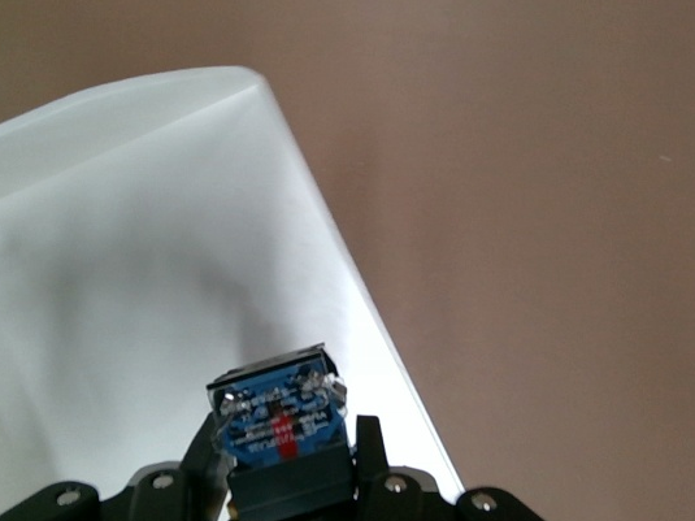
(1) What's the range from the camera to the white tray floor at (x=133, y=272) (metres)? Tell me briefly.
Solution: The white tray floor at (x=133, y=272) sits 0.260m from the camera.
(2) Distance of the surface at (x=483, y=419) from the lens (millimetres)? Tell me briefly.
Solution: The surface at (x=483, y=419) appears at a camera distance of 474mm.
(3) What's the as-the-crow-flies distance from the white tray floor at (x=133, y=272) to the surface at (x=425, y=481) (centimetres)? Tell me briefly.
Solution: The estimated distance from the surface at (x=425, y=481) to the white tray floor at (x=133, y=272) is 19.5cm.
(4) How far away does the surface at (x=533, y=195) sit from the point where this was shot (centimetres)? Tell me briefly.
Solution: Seen from the camera, the surface at (x=533, y=195) lies at a depth of 49.6cm.
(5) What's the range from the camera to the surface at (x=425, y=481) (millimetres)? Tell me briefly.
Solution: Looking through the camera, the surface at (x=425, y=481) is about 127mm away.
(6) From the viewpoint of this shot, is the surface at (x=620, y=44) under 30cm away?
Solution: no
